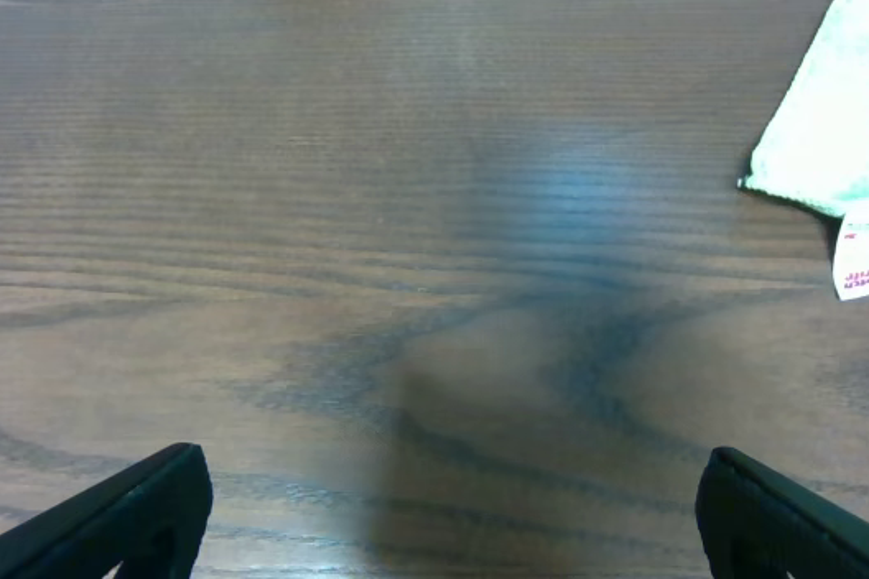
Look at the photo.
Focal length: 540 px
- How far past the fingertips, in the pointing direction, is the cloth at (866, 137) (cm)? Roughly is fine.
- 17 centimetres
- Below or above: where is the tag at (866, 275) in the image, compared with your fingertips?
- above
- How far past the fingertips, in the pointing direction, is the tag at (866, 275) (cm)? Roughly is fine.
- 12 centimetres
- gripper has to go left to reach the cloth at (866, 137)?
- no
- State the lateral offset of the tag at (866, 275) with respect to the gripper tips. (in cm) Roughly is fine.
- right by 17 centimetres
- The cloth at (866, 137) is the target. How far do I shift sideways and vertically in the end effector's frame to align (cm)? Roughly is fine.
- right by 19 centimetres, then up by 3 centimetres
